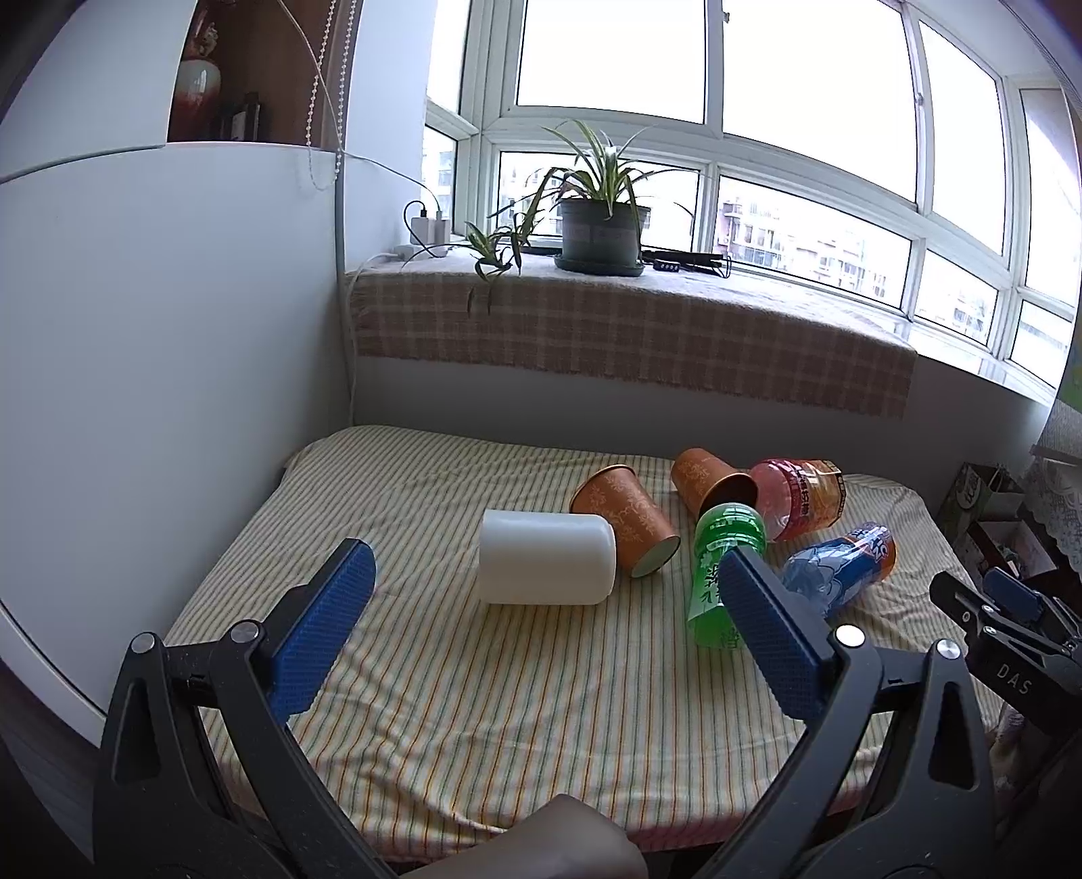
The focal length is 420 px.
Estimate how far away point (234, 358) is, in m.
0.38
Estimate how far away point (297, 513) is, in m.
0.37
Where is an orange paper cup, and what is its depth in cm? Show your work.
Position in the image: (626, 511)
Opposite edges: (589, 476), (663, 565)
Size in the image = √((663 − 589)² + (565 − 476)²) = 116 px
Physical size ≈ 10.0 cm
Distance = focal length × physical size / size in the image = 420 × 10.0 / 116 = 36.2 cm
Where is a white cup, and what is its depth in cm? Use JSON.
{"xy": [546, 566], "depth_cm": 27.6}
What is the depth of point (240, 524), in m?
0.40
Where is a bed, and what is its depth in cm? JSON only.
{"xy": [474, 710], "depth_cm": 22.3}
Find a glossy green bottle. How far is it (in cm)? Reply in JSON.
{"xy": [707, 586], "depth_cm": 27.4}
